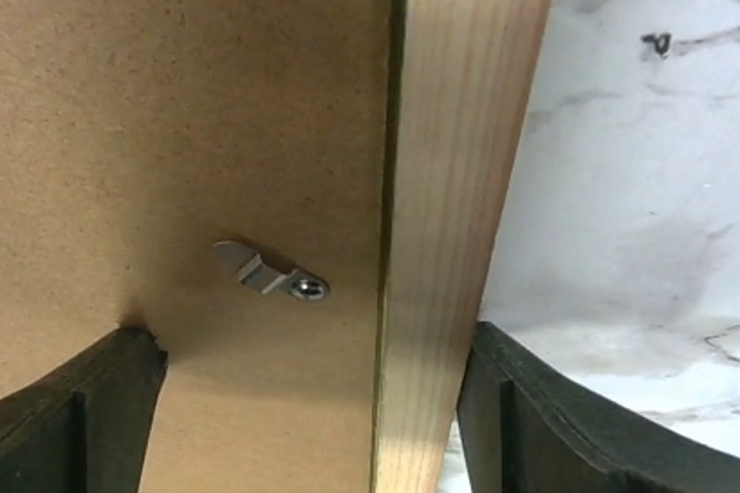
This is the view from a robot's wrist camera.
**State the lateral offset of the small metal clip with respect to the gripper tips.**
Left 0.7 cm

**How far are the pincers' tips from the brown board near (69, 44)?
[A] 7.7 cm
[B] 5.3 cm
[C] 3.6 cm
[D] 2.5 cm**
[A]

